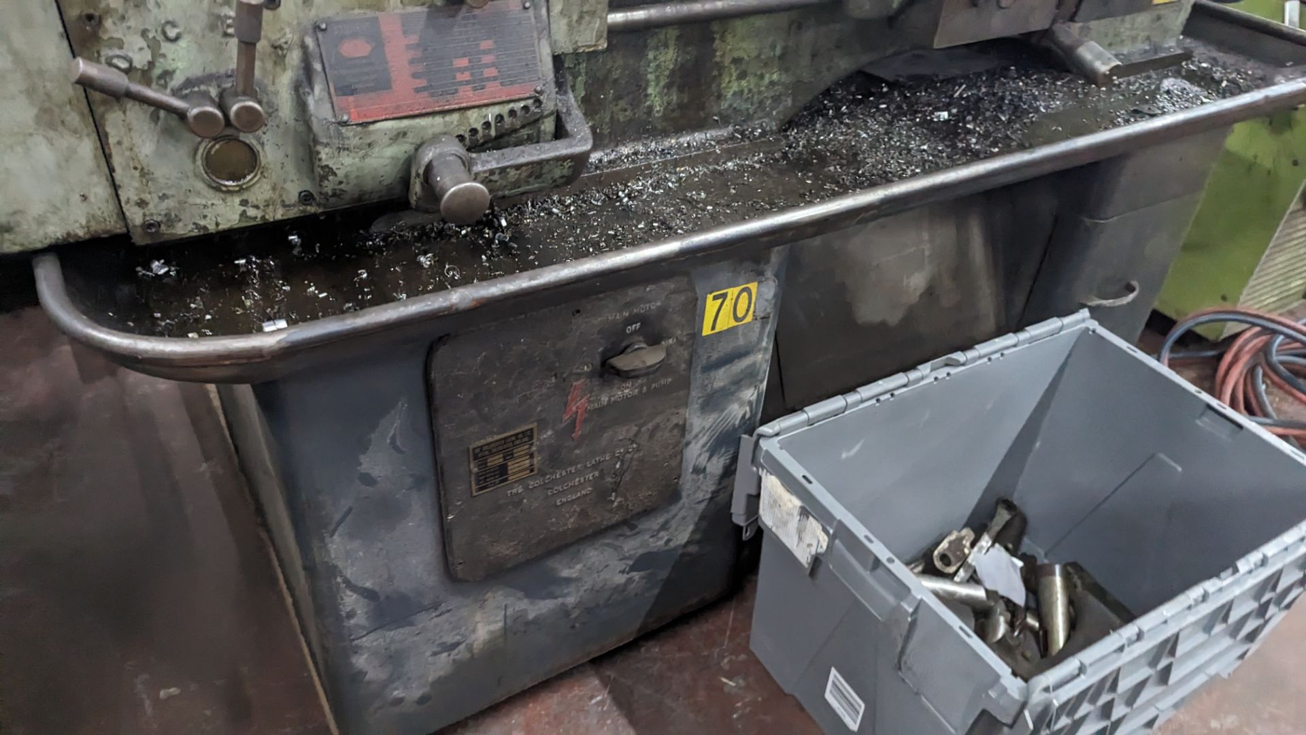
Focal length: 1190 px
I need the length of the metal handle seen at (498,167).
Roughly 0.18 m.

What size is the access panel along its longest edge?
It's 0.41 m long.

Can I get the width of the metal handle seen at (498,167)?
Roughly 0.04 m.

